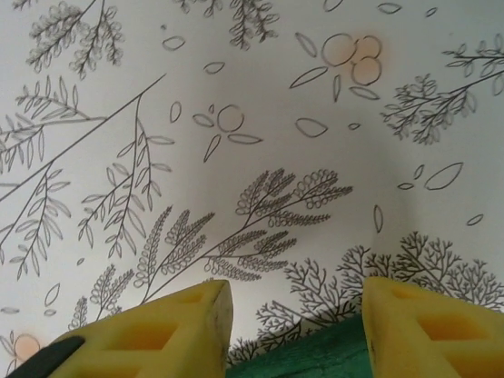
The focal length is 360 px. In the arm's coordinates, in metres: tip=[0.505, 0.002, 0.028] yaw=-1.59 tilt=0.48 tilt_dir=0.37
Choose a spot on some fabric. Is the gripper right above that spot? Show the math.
Fabric: pixel (291, 119)
Spot straight below the gripper: (303, 282)
Offset right in the picture ≈ -0.003 m
Offset up in the picture ≈ 0.047 m
Picture right, in the arm's axes = (cos(yaw), sin(yaw)) = (cos(-1.59), sin(-1.59)) = (-0.019, -1.000)
Picture up, in the arm's axes = (-sin(yaw), cos(yaw)) = (1.000, -0.019)
Move = offset right · picture right + offset up · picture up = -0.003 · (-0.019, -1.000) + 0.047 · (1.000, -0.019) = (0.047, 0.002) m
New position = tip + move = (0.505, 0.002) + (0.047, 0.002) = (0.552, 0.004) m
Length of the move = √(0.047² + 0.002²) = 0.047 m
Lined up (within 0.02 m)? 0.047 ≥ 0.02, so no
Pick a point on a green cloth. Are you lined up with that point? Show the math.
Green cloth: pixel (333, 353)
Spot straight below the gripper: (303, 282)
Offset right in the picture ≈ 0.008 m
Offset up in the picture ≈ -0.019 m
Picture right, in the arm's axes = (cos(yaw), sin(yaw)) = (cos(-1.59), sin(-1.59)) = (-0.019, -1.000)
Picture up, in the arm's axes = (-sin(yaw), cos(yaw)) = (1.000, -0.019)
Move = offset right · picture right + offset up · picture up = 0.008 · (-0.019, -1.000) + (-0.019) · (1.000, -0.019) = (-0.019, -0.008) m
New position = tip + move = (0.505, 0.002) + (-0.019, -0.008) = (0.486, -0.006) m
Length of the move = √((-0.019)² + (-0.008)²) = 0.021 m
Lined up (within 0.02 m)? 0.021 ≥ 0.02, so no
